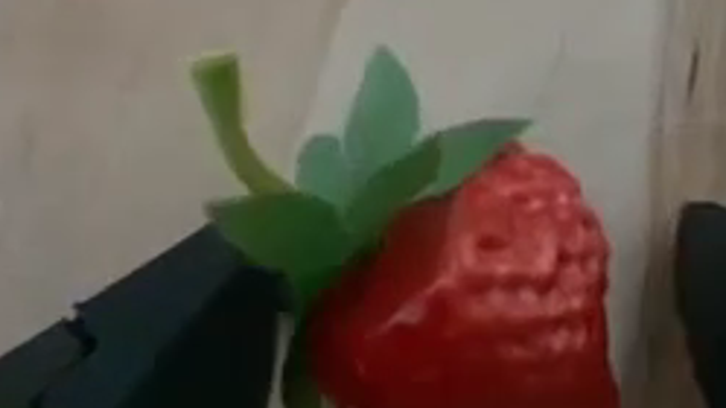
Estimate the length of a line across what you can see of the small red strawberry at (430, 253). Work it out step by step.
Physical size ≈ 3.4 cm
Edge pixels: (257, 264), (607, 243)
Size in pixels = sqrt((607 - 257)^2 + (264 - 243)^2) = 351 px
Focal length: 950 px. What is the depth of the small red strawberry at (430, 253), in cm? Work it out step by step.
Distance from the camera = focal length * physical size / size in pixels = 950 * 3.4 / 351 = 9.2 cm
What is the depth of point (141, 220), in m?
0.113
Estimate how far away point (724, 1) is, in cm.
12.3
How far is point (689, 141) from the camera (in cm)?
11.7
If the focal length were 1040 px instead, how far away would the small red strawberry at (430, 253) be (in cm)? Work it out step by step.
Distance from the camera = focal length * physical size / size in pixels = 1040 * 3.4 / 351 = 10.1 cm
